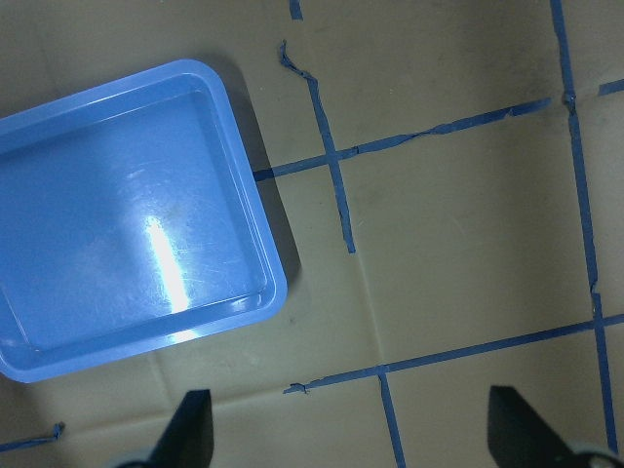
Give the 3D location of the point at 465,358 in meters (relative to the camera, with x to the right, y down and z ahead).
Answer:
(0.162, 0.139, 0.493)

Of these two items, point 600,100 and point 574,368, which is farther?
point 574,368

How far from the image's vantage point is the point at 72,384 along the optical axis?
518 mm

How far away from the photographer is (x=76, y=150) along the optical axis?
46.3cm

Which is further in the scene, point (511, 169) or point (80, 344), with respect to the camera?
point (80, 344)

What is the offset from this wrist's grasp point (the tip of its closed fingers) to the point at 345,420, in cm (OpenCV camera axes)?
(2.1, 15.6, 35.4)

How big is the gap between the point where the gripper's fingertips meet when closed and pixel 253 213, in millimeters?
300

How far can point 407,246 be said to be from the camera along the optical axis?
1.543 feet

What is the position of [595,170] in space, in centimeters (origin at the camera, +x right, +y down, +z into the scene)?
(27.7, -6.1, 44.9)

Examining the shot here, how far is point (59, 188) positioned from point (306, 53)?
11.47 inches

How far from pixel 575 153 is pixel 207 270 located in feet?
1.295

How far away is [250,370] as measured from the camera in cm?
50.6

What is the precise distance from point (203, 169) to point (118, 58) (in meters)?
0.135

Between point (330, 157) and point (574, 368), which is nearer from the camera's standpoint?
point (330, 157)

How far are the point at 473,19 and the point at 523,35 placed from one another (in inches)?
1.97

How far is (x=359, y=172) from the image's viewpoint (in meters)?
0.457

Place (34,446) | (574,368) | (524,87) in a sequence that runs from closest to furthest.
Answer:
(524,87) < (574,368) < (34,446)

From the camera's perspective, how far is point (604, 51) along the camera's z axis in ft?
1.399

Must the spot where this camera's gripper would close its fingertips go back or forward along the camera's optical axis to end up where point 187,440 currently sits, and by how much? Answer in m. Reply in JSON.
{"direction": "back", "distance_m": 0.043}

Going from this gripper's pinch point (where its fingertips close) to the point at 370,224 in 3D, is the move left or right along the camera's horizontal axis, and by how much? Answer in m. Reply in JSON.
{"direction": "right", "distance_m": 0.043}

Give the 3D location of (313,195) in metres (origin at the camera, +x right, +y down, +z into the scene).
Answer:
(-0.005, -0.037, 0.463)

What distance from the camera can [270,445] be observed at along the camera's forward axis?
524 millimetres

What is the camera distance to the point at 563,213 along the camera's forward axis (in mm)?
458

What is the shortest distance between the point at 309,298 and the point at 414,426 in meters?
0.193

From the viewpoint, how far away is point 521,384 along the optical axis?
49.7 centimetres

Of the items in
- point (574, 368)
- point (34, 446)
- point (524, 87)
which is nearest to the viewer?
point (524, 87)

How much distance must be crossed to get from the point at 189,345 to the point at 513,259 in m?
0.362
